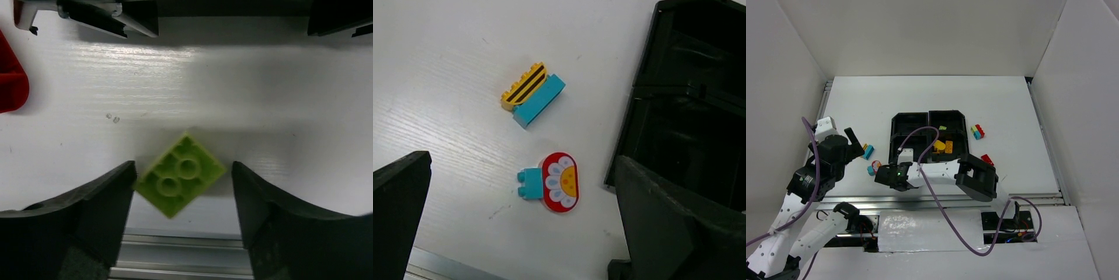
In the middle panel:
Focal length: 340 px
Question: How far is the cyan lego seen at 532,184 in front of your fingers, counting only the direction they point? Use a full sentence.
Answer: In the gripper's forward direction, the gap from the tips to the cyan lego seen at 532,184 measures 3.8 inches.

